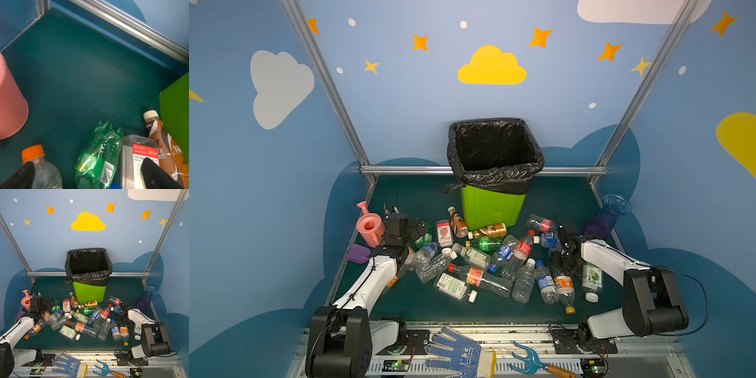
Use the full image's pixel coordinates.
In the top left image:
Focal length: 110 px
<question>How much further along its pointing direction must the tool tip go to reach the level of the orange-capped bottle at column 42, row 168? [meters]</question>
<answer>0.038</answer>
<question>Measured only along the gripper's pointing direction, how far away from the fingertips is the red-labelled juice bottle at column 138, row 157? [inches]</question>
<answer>2.9</answer>
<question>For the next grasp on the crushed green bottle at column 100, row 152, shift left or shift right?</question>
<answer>right</answer>
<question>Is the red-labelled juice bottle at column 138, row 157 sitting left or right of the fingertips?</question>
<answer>right</answer>
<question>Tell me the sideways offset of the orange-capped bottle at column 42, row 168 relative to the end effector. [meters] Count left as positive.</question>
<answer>0.062</answer>
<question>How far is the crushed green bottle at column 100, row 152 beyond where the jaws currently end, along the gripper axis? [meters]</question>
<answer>0.072</answer>
